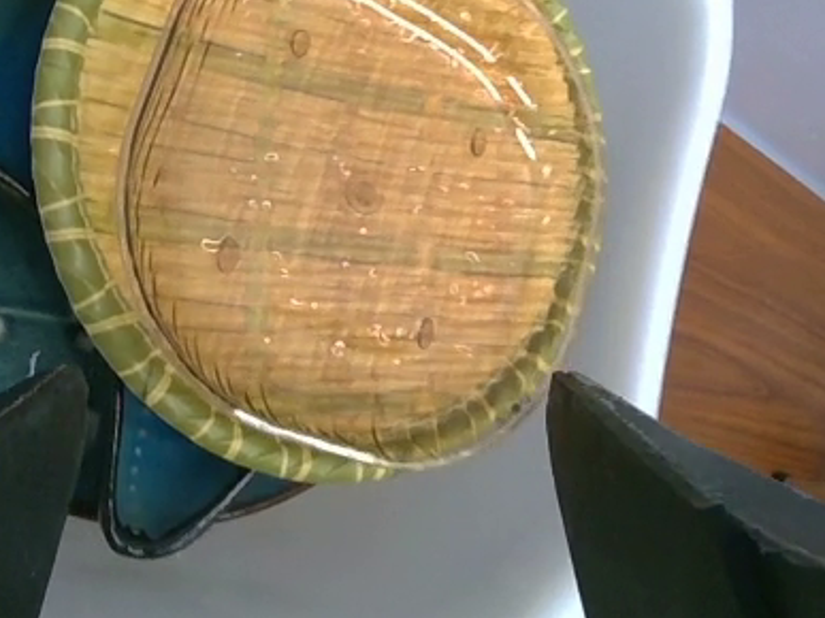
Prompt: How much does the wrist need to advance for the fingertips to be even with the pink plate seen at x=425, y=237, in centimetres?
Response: Not visible

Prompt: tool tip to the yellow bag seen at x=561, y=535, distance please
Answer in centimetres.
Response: Not in the image

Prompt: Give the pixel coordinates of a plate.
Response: x=329, y=158

